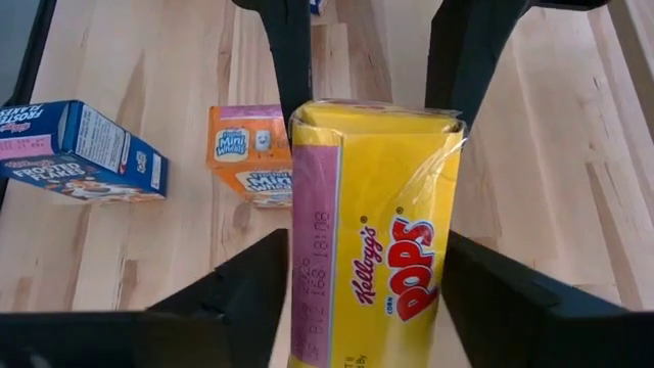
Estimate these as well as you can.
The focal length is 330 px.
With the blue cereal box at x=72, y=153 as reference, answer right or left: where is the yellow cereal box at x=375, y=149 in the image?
right
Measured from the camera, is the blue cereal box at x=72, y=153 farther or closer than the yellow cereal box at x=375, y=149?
farther
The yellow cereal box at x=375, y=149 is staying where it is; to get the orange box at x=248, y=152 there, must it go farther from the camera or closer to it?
closer
